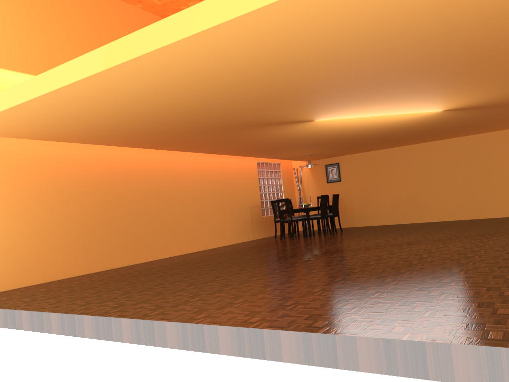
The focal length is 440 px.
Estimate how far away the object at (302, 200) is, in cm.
903.8
